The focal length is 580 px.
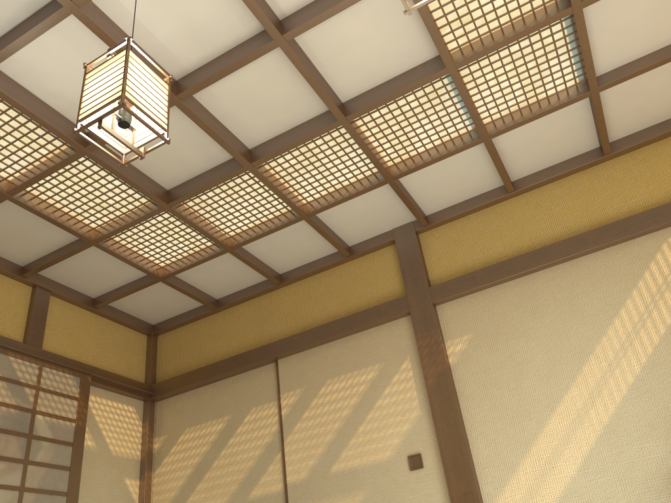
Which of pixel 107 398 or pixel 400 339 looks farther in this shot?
pixel 107 398

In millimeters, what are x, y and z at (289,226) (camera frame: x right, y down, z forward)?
(-366, -203, 4676)

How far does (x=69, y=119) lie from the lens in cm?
352

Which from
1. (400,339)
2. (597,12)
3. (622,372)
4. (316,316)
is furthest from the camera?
(316,316)

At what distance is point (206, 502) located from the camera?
476 centimetres

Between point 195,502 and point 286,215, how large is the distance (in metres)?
2.50

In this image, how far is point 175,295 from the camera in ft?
17.7

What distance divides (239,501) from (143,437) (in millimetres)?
1191

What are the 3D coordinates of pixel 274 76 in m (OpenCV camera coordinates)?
(-0.36, -1.04, 3.44)

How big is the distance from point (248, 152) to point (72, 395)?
2.47 m

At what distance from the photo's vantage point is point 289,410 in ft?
15.5

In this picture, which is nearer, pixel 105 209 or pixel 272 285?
pixel 105 209

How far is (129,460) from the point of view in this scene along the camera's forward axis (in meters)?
5.04

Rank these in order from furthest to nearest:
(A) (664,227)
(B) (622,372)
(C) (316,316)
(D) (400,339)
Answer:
1. (C) (316,316)
2. (D) (400,339)
3. (A) (664,227)
4. (B) (622,372)

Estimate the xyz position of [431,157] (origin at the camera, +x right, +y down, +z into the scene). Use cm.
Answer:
(67, -66, 407)

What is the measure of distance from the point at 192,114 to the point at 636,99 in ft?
9.62

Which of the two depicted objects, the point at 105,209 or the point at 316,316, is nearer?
the point at 105,209

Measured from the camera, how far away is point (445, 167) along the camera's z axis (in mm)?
4298

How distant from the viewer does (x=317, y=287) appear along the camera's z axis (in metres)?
5.11

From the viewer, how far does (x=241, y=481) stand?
4687 mm

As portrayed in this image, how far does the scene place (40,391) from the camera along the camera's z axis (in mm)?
4401

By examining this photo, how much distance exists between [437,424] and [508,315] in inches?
36.5

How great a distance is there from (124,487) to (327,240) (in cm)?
269
